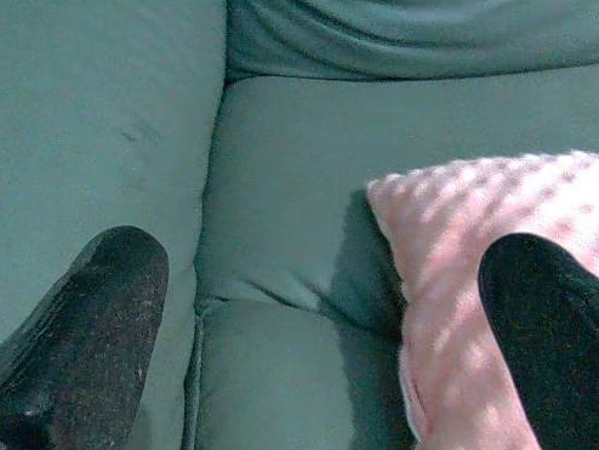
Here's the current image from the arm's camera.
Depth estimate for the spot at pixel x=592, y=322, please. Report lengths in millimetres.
approximately 73 millimetres
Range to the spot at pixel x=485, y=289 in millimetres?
approximately 108 millimetres
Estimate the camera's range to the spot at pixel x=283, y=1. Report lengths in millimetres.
approximately 464 millimetres
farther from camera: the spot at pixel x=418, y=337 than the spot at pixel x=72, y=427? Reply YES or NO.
YES
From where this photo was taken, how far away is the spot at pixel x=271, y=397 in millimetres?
approximately 262 millimetres
